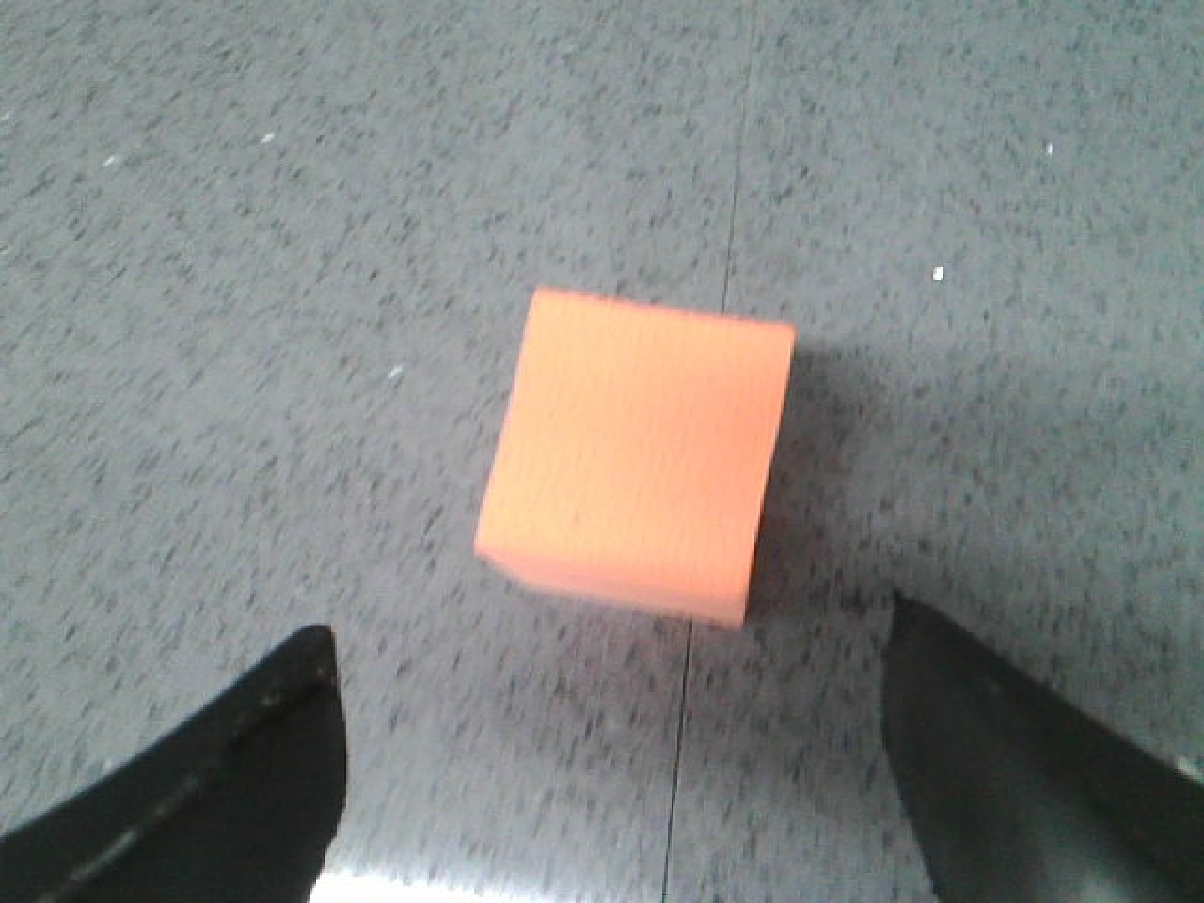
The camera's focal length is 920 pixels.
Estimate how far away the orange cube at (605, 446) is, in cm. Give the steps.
Real span: about 5.8 cm
Opposite edges: (504, 428), (766, 476)
Apparent span = sqrt((766 - 504)^2 + (476 - 428)^2) = 266 px
Depth = focal length * real span / apparent span = 920 * 5.8 / 266 = 20.1 cm
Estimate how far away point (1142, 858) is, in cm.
6.4
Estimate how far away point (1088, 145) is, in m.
0.280
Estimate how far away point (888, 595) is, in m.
0.247
